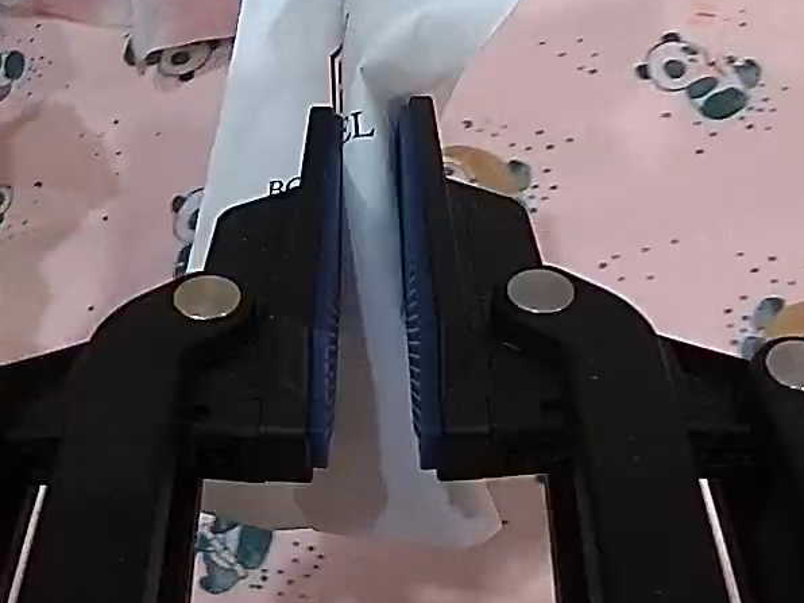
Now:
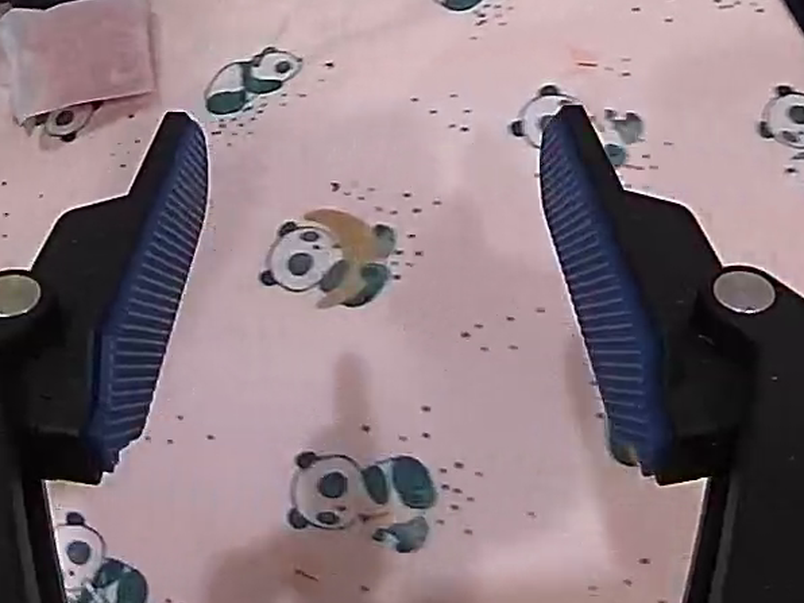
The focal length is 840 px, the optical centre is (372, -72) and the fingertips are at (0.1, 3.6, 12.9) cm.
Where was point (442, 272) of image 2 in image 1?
[577, 205]
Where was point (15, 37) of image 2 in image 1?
out of view
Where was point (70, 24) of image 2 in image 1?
out of view
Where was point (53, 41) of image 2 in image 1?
out of view
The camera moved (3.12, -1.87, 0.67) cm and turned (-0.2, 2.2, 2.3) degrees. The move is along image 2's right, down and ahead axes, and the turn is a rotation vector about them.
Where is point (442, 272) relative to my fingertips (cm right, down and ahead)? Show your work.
In image 1: (577, 205)
Lens distortion: too large to triangulate
Depth ~ 20.6 cm
Right of the camera ~ 1.8 cm
Down from the camera ~ 9.0 cm
From the fingertips = (right, down, depth) - fingertips = (1.8, 9.0, 20.6) - (0.1, 3.6, 12.9) = (1.7, 5.4, 7.7) cm
Would closing now pinch that exact spot? no
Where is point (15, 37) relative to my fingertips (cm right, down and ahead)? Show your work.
In image 1: out of view, so can't triangulate
Depth ~ 25.7 cm
Right of the camera ~ -11.8 cm
Down from the camera ~ 3.6 cm
From the fingertips = (right, down, depth) - fingertips = (-11.8, 3.6, 25.7) - (0.1, 3.6, 12.9) = (-11.9, 0.0, 12.8) cm
Would closing now pinch that exact spot? no
